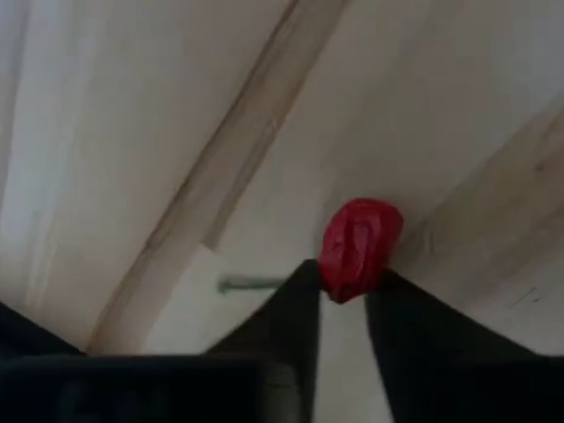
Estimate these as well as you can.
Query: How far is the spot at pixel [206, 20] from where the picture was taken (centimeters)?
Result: 8.5 cm.
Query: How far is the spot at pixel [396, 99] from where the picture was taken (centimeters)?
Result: 8.0 cm.
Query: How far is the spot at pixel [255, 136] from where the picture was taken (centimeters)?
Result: 9.5 cm.
